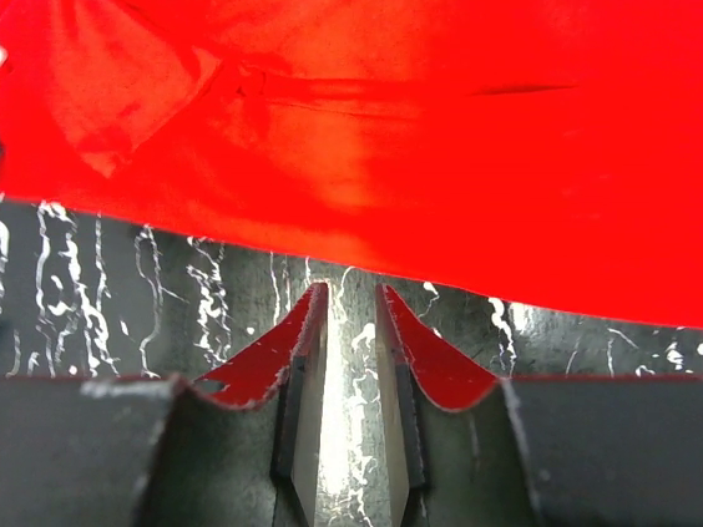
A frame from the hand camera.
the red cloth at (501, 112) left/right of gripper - right
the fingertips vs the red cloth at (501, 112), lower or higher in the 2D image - lower
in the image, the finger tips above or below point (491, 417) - above
